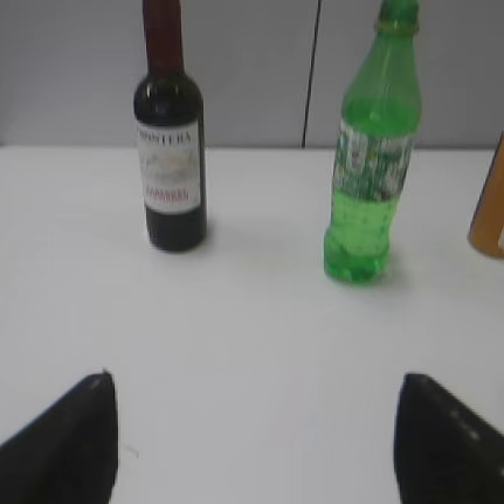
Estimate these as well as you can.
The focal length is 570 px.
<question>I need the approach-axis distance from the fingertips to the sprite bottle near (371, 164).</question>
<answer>13.7in</answer>
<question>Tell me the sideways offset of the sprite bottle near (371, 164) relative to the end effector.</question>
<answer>right: 3.7in</answer>
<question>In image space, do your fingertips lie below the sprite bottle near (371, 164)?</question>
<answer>yes</answer>
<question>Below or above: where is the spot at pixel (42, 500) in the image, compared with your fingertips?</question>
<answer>below</answer>
